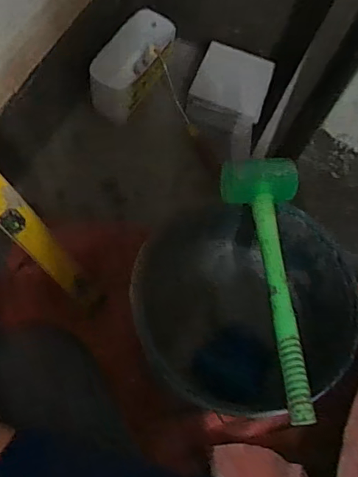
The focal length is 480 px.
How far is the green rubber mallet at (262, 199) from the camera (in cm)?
61.4
